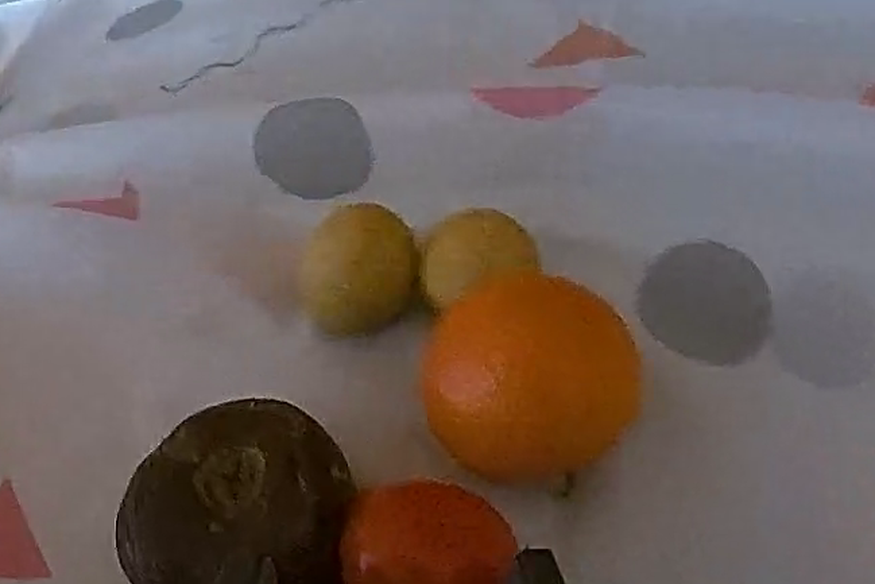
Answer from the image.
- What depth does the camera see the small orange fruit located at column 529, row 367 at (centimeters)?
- Roughly 13.5 centimeters.
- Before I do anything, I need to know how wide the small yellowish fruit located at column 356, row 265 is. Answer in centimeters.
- Roughly 2.5 centimeters.
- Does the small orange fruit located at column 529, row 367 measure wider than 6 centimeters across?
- No.
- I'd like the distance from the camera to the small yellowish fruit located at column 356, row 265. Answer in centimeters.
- Roughly 17.3 centimeters.
